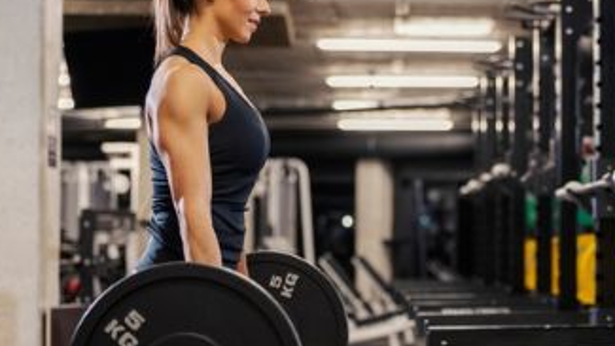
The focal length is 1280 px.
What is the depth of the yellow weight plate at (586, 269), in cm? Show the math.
Edges: (587, 233), (586, 305)
Actual span: about 36.2 cm
Span in the image = sqrt((587 - 586)^2 + (305 - 233)^2) = 72 px
Depth = focal length * actual span / span in the image = 1280 * 36.2 / 72 = 643.6 cm
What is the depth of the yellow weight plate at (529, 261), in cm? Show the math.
Edges: (530, 237), (530, 291)
Actual span: about 37.5 cm
Span in the image = 291 - 237 = 54 px
Depth = focal length * actual span / span in the image = 1280 * 37.5 / 54 = 888.9 cm
